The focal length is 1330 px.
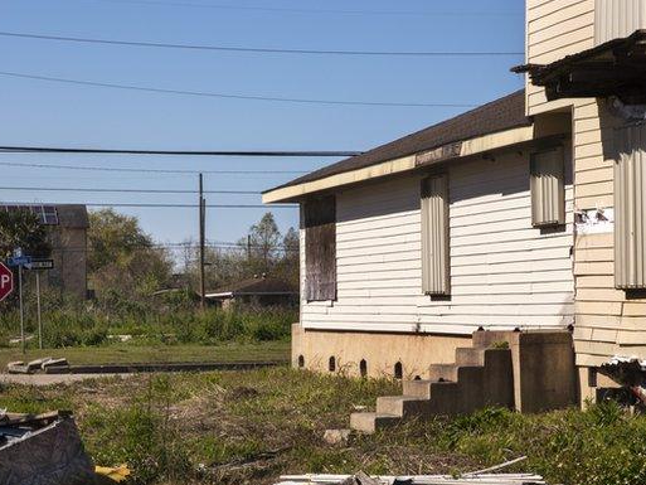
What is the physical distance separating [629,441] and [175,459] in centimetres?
480

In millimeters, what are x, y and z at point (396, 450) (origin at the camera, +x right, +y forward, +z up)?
(792, 14424, -2252)

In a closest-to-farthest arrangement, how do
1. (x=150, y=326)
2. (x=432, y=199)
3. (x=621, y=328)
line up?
(x=621, y=328), (x=432, y=199), (x=150, y=326)

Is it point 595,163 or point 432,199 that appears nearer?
point 595,163

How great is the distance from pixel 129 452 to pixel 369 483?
429 cm

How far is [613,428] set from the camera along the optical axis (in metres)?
13.5

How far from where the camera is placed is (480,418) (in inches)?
628

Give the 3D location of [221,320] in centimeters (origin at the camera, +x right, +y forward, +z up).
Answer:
(-393, 5159, -301)

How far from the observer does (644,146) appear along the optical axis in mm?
15295

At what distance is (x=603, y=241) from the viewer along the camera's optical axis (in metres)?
16.2

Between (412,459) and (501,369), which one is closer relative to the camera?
(412,459)

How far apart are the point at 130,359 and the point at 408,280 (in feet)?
59.8

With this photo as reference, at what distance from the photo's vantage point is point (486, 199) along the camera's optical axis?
67.0 feet

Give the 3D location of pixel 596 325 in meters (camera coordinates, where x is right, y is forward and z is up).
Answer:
(3.39, 16.45, -1.03)

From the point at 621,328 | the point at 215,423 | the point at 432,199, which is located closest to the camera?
the point at 621,328

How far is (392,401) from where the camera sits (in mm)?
16540

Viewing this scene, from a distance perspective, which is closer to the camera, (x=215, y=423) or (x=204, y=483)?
(x=204, y=483)

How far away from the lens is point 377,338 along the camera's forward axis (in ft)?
81.7

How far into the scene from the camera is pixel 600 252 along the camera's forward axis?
1632cm

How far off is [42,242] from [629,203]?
60206mm

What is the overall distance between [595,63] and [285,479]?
5.82m

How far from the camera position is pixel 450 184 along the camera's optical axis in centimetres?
2189

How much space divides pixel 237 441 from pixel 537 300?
4.90 m
